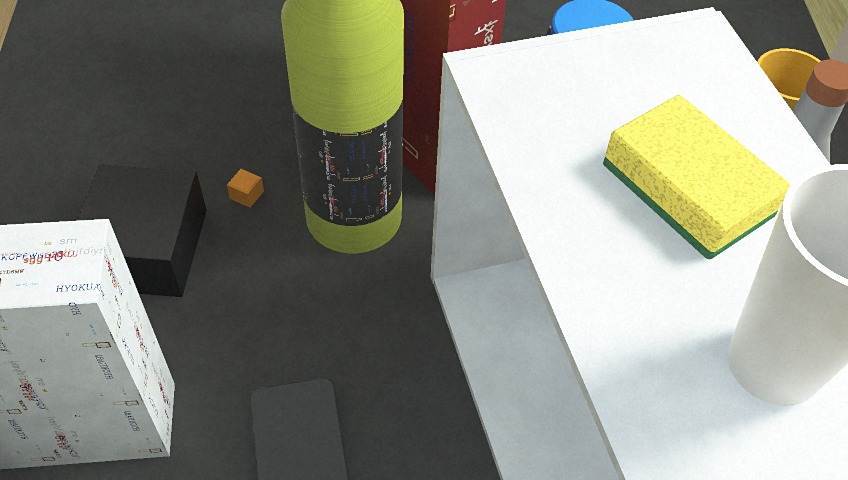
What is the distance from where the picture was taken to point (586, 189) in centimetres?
53.8

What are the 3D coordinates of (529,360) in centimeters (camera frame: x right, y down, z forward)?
(8.6, 9.8, 75.3)

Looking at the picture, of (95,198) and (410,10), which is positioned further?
(95,198)

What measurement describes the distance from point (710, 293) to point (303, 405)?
13.83 inches

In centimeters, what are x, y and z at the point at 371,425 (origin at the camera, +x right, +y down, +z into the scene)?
(-4.1, 14.5, 72.4)

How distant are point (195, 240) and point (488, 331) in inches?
10.67

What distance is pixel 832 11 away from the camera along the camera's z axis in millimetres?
2516

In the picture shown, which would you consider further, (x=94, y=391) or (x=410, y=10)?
(x=410, y=10)

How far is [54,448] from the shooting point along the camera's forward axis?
2.213 ft

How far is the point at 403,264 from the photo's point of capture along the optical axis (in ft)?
2.68

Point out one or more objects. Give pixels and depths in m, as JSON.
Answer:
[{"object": "sponge", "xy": [695, 175], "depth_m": 0.509}, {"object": "box", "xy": [150, 222], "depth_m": 0.768}]

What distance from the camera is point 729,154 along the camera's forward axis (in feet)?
1.70

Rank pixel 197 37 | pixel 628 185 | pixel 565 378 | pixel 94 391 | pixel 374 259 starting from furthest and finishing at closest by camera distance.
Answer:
pixel 197 37 > pixel 374 259 > pixel 565 378 > pixel 94 391 > pixel 628 185

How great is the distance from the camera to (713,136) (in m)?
0.53

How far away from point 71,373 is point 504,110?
12.71 inches

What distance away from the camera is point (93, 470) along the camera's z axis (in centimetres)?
69.6

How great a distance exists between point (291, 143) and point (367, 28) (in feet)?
0.94

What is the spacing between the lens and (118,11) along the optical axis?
3.315 ft
